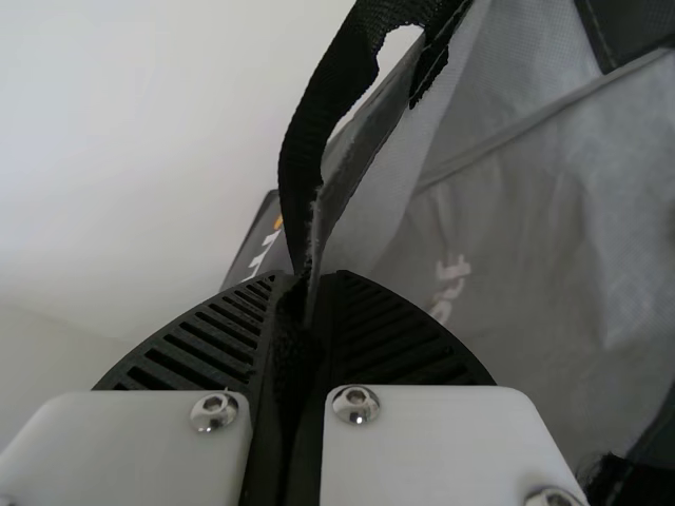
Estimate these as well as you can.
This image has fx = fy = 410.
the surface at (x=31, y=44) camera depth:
13.2 inches
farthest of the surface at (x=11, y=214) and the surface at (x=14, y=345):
the surface at (x=14, y=345)
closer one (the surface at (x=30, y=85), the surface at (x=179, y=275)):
the surface at (x=30, y=85)
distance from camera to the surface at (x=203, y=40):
13.7 inches
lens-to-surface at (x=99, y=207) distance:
18.8 inches
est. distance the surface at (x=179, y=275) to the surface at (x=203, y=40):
13.7 inches
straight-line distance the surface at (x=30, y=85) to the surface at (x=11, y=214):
7.3 inches
